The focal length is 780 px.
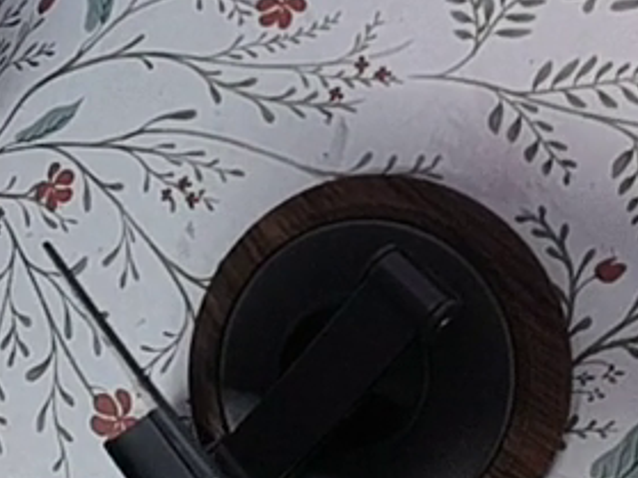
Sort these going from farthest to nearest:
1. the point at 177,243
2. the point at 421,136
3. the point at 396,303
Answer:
the point at 177,243 → the point at 421,136 → the point at 396,303

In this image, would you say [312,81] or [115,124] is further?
[115,124]

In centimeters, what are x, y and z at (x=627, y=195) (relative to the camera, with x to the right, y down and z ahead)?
(6.9, -0.9, 16.5)

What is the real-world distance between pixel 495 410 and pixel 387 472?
27mm

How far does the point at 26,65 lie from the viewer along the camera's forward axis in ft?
0.797

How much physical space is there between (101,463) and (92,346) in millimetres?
34

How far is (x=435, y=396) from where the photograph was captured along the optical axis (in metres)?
0.161

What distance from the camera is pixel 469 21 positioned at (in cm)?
18.4

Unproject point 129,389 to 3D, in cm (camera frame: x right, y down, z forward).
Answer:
(-5.2, 4.2, 20.8)

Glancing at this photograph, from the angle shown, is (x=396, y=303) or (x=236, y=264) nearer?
(x=396, y=303)

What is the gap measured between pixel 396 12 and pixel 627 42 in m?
0.059

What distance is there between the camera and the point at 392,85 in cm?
19.0

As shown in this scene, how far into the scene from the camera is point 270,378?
0.584 ft

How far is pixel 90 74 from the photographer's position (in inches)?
9.06

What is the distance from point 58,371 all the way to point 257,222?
0.262 ft

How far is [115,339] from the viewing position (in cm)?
21.1

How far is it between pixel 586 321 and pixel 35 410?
0.157 m

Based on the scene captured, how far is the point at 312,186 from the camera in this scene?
0.640 feet

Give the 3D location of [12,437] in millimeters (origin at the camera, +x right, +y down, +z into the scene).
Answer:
(-93, 63, 223)

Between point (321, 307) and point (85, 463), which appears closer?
point (321, 307)

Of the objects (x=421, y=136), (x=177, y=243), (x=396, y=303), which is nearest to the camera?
(x=396, y=303)

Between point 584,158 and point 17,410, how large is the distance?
176 mm

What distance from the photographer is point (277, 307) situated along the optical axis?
18.0 cm
